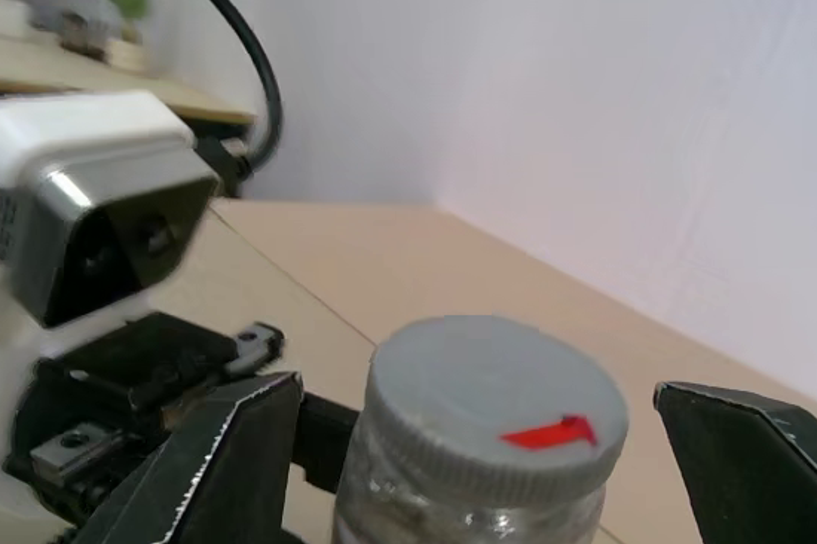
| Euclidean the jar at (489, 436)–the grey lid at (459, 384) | 0.013 metres |
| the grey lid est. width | 0.045 metres |
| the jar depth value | 0.095 metres |
